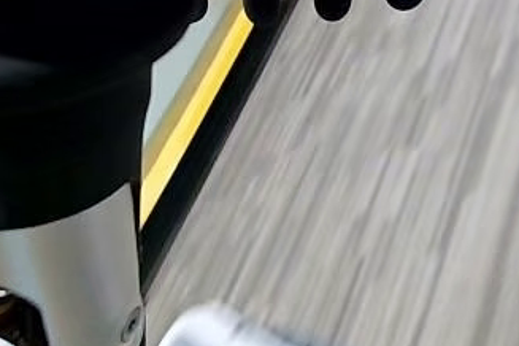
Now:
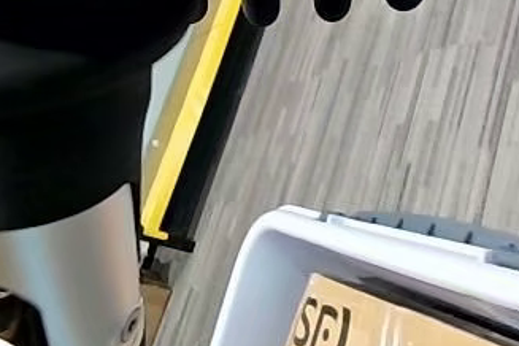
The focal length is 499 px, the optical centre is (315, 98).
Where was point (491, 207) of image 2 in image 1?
[433, 316]
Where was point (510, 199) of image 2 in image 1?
[451, 312]
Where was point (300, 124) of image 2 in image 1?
[266, 199]
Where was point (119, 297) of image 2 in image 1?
on the gripper
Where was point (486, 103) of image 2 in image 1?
[440, 211]
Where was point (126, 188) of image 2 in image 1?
on the gripper
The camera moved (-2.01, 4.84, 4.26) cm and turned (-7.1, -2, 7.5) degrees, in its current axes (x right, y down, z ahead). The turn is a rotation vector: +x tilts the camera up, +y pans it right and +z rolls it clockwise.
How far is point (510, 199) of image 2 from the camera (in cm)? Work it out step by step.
Same point in image 1: (451, 312)
Lens distortion: small
Without the rotation = (451, 312) rotated by (7.1, 2, -7.5) degrees = (486, 224)
Shift in y = 224 − 199 = 25 px
Pixels from centre = 224 − 98 = 126 px
Depth = (focal length × move down − pixels from centre × move ahead) / shift = (499 × 4.84 − 126 × 4.26) / 25 = (2415.16 − 536.76) / 25 = 1878.4 / 25 = 75.1 cm
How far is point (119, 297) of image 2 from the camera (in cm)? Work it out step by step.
Same point in image 1: it moves with the camera, so can't triangulate
Depth ≈ 7.8 cm
